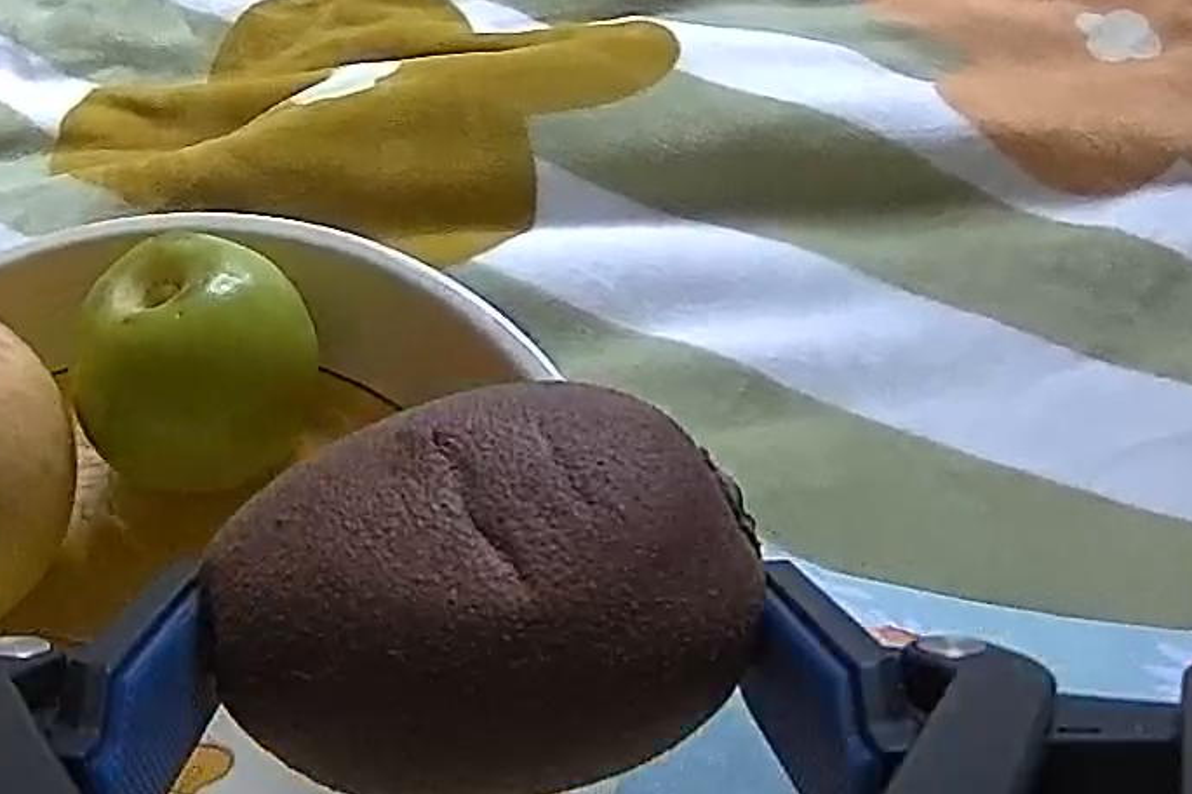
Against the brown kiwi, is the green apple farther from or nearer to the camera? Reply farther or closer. farther
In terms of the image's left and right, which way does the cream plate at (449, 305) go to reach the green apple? left
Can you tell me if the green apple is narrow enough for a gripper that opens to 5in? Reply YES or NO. YES
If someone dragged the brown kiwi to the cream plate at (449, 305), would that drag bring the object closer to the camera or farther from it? farther
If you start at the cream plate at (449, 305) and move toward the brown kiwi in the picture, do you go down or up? down
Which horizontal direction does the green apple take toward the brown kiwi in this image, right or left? right
